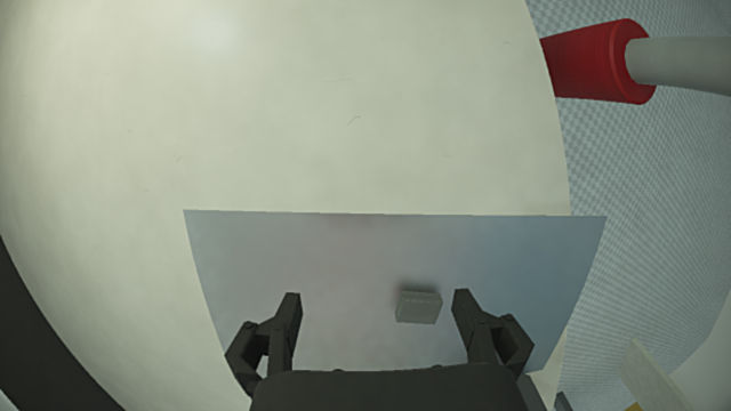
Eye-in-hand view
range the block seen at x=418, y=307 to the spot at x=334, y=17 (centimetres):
26.0
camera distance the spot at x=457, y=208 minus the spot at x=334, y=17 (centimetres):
5.4
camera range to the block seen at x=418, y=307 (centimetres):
26.1
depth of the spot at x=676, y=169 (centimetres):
111.2
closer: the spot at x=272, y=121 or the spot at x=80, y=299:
spot at x=272, y=121
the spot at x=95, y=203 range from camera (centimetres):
23.9
